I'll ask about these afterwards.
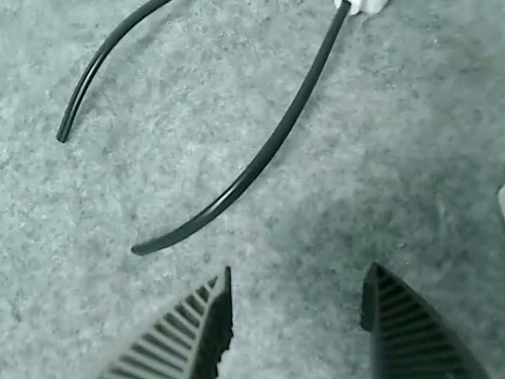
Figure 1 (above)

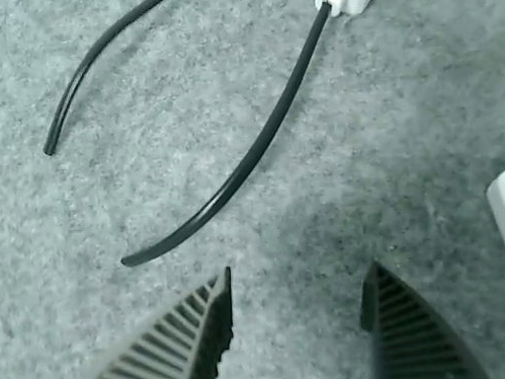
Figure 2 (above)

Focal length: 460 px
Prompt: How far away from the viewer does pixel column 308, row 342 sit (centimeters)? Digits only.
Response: 14.8

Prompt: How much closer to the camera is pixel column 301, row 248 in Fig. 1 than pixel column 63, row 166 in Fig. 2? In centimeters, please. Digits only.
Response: 3.4

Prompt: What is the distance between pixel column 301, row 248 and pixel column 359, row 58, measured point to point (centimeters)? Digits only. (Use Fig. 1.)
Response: 7.4

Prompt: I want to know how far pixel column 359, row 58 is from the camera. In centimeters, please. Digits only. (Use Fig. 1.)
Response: 16.9

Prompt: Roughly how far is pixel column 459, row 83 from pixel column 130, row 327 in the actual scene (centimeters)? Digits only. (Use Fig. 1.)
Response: 14.7

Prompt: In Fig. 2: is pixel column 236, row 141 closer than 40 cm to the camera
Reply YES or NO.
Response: YES

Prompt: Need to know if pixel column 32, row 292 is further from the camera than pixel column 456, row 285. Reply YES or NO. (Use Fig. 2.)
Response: YES

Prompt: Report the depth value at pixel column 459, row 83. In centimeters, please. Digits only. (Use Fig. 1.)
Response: 15.7

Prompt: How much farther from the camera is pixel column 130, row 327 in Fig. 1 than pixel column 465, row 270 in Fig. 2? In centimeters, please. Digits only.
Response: 3.0

